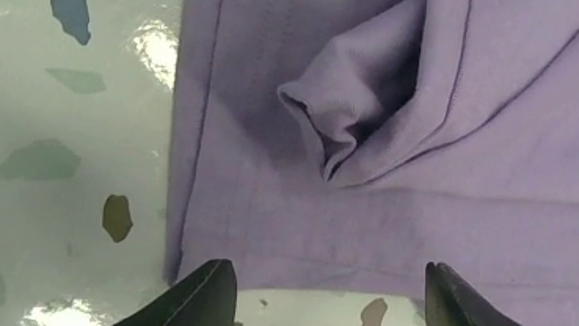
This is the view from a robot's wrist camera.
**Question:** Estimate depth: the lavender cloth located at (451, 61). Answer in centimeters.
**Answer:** 16.5 cm

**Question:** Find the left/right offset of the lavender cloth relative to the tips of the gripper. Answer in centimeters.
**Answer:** 3.3 cm to the right

